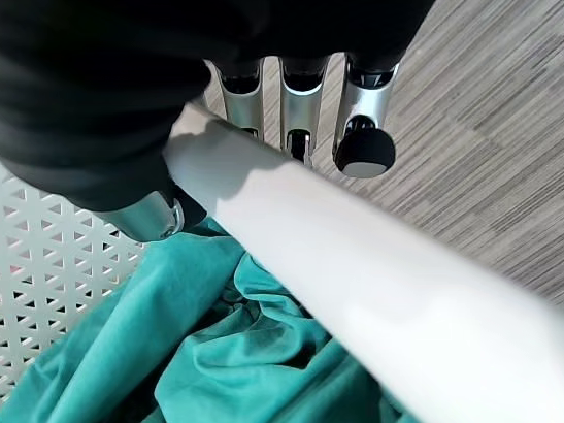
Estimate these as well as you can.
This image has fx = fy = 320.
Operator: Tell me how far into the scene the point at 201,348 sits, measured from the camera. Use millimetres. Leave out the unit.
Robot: 123
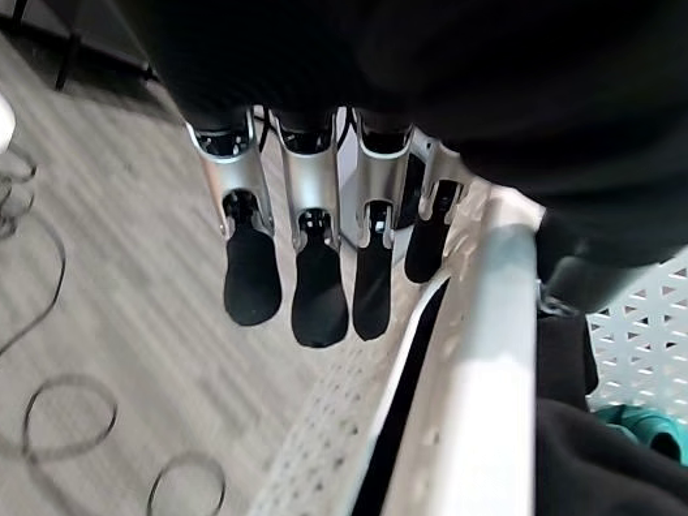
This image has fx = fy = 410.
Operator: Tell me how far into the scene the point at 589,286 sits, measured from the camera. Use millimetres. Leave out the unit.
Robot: 90
